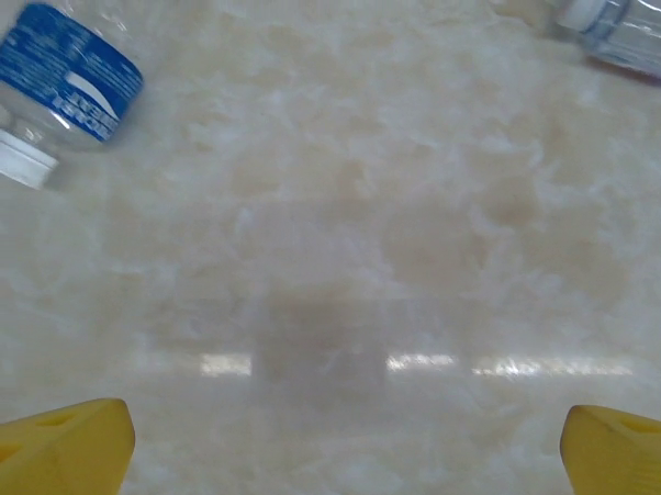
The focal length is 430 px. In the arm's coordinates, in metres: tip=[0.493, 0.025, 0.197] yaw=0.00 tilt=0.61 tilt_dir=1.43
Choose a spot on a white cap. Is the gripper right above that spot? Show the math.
White cap: pixel (25, 164)
Where the gripper would land: (318, 363)
Error right in the image ≈ -0.163 m
Error up in the image ≈ 0.109 m
Image right, in the arm's axes = (cos(yaw), sin(yaw)) = (cos(0.00), sin(0.00)) = (1.000, 0.000)
Image up, in the arm's axes = (-sin(yaw), cos(yaw)) = (0.000, 1.000)
Move = error right · image right + error up · image up = -0.163 · (1.000, 0.000) + 0.109 · (0.000, 1.000) = (-0.163, 0.109) m
New position = tip + move = (0.493, 0.025) + (-0.163, 0.109) = (0.330, 0.134) m
Distance to move = √((-0.163)² + 0.109²) = 0.196 m
Lined up (within 0.02 m)? 0.196 ≥ 0.02, so no
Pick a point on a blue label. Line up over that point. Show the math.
Blue label: pixel (55, 59)
Where the gripper would land: (318, 363)
Error right in the image ≈ -0.140 m
Error up in the image ≈ 0.157 m
Image right, in the arm's axes = (cos(yaw), sin(yaw)) = (cos(0.00), sin(0.00)) = (1.000, 0.000)
Image up, in the arm's axes = (-sin(yaw), cos(yaw)) = (0.000, 1.000)
Move = error right · image right + error up · image up = -0.140 · (1.000, 0.000) + 0.157 · (0.000, 1.000) = (-0.140, 0.157) m
New position = tip + move = (0.493, 0.025) + (-0.140, 0.157) = (0.353, 0.182) m
Distance to move = √((-0.140)² + 0.157²) = 0.210 m
Already lined up (within 0.02 m)? 0.210 ≥ 0.02, so no
